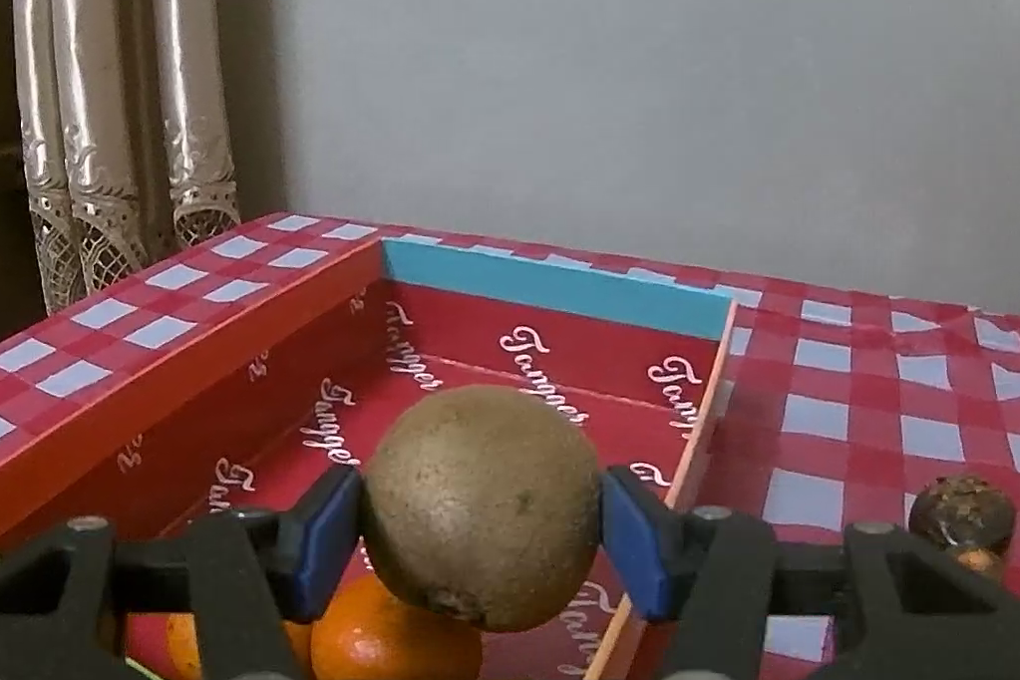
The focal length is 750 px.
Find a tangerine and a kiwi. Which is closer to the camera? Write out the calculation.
Tangerine: pixel (371, 633), depth ~ 15.9 cm
Kiwi: pixel (482, 530), depth ~ 11.1 cm
Depths: 11.1 < 15.9
Closer: kiwi
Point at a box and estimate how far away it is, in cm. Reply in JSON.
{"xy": [293, 386], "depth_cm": 30.1}
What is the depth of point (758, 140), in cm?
47.4
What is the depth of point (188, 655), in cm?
15.9
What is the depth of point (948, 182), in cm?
42.2
